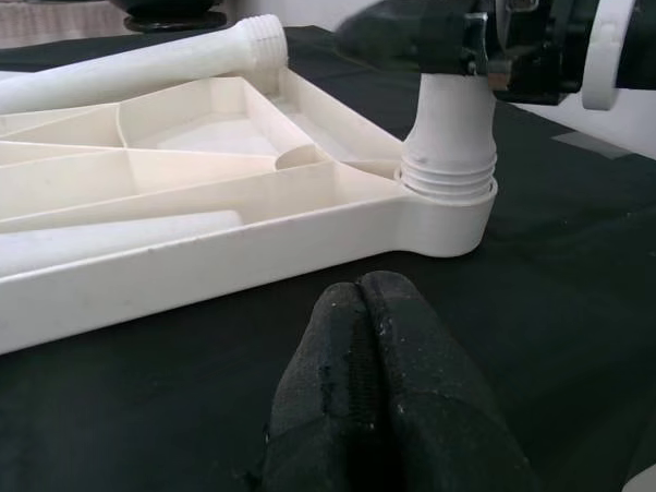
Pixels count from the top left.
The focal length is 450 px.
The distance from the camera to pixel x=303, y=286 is twenty-four centimetres.
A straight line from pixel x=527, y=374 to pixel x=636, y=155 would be thirty-three centimetres long.
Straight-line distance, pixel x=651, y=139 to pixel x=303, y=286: thirty-six centimetres.
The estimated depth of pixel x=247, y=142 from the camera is thirty-seven centimetres.
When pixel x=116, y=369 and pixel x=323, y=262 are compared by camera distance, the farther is pixel x=323, y=262.
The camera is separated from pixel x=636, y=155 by forty-two centimetres.
